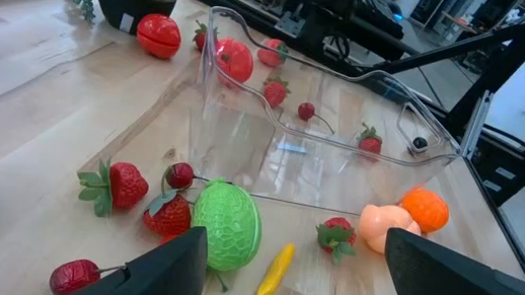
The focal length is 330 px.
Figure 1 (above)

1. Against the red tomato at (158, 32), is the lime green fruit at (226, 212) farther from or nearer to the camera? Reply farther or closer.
closer
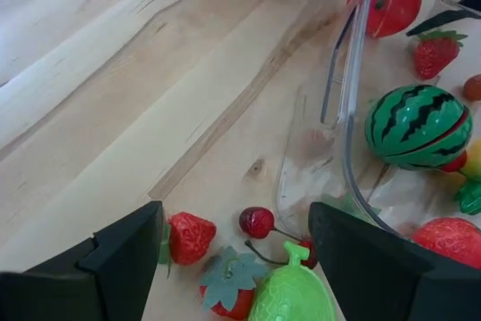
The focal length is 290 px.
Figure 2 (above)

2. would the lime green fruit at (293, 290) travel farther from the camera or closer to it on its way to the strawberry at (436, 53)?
farther
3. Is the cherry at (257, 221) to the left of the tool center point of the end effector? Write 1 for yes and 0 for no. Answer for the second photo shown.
0
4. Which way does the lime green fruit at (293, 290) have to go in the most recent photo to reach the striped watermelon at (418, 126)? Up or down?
up
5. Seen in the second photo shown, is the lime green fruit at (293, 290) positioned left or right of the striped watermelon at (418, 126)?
left
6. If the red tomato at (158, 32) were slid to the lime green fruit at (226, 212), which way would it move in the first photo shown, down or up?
down
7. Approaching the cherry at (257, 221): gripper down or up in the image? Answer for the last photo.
down
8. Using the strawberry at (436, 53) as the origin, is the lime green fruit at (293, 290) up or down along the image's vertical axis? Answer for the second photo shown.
down
